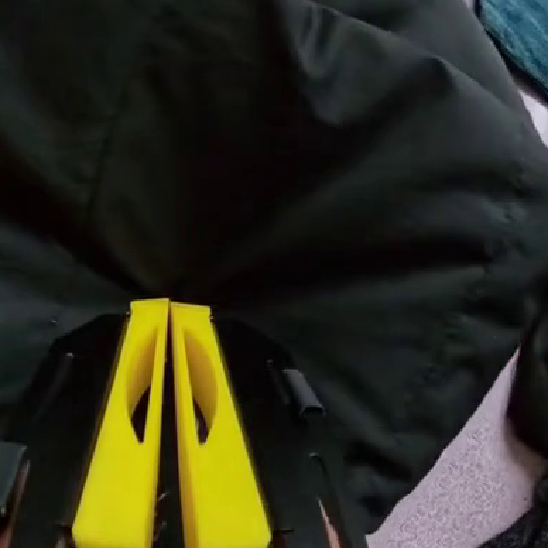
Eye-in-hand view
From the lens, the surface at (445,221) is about 16.0 centimeters away.
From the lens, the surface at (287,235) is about 15.4 centimeters away.
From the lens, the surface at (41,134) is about 13.3 centimeters away.
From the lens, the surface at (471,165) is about 16.0 centimeters away.
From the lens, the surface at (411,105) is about 15.3 centimeters away.
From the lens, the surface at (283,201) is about 15.3 centimeters away.
